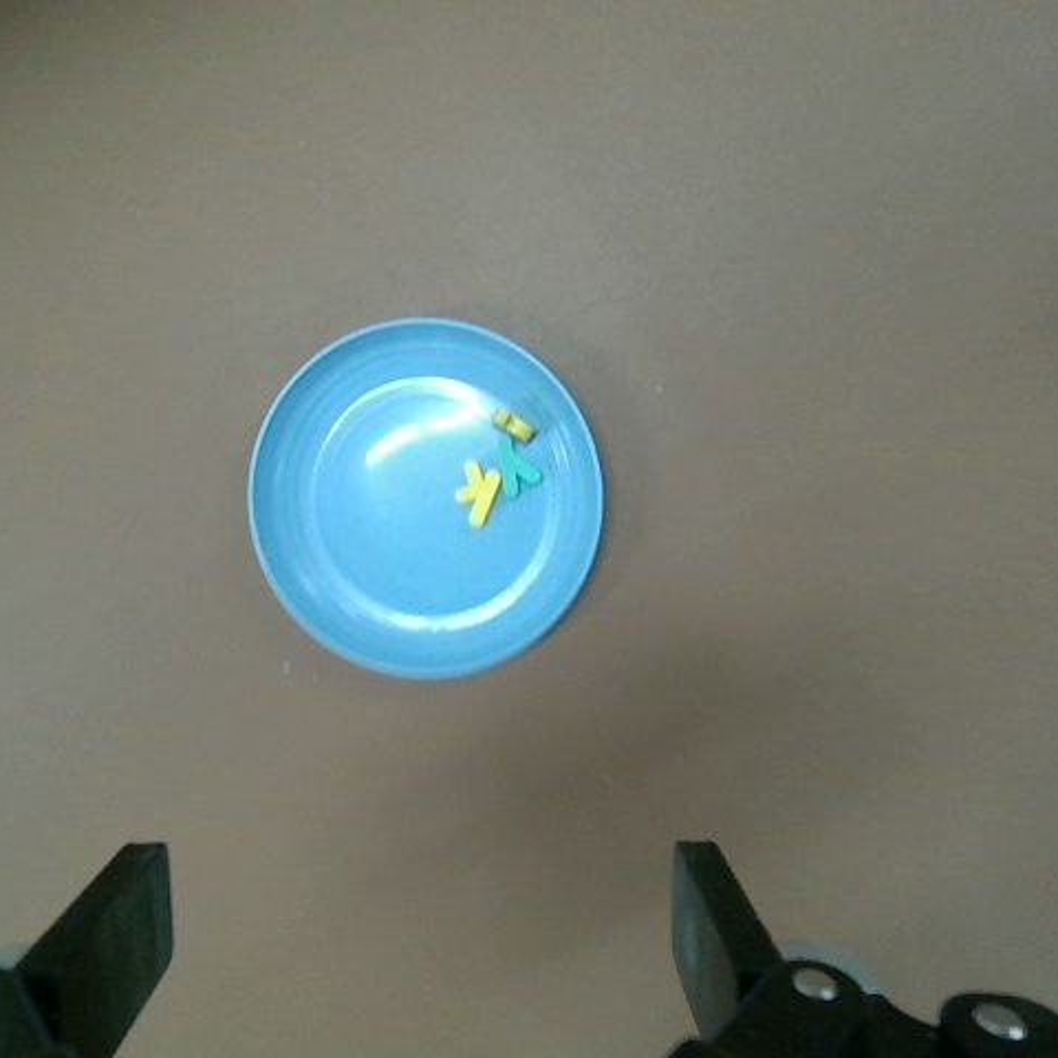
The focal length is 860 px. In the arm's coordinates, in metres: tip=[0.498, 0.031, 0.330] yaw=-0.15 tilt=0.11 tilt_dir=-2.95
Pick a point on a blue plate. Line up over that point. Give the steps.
Blue plate: at (371, 552)
Spot straight below the gripper: (520, 575)
Gap right in the picture ≈ -0.086 m
Gap up in the picture ≈ 0.013 m
Picture right, in the arm's axes = (cos(yaw), sin(yaw)) = (cos(-0.15), sin(-0.15)) = (0.989, -0.149)
Picture up, in the arm's axes = (-sin(yaw), cos(yaw)) = (0.149, 0.989)
Move = gap right × picture right + gap up × picture up = -0.086 × (0.989, -0.149) + 0.013 × (0.149, 0.989) = (-0.083, 0.026) m
New position = tip + move = (0.498, 0.031) + (-0.083, 0.026) = (0.415, 0.057) m
Length of the move = √((-0.083)² + 0.026²) = 0.087 m
Lined up already (within 0.02 m)? 0.087 ≥ 0.02, so no
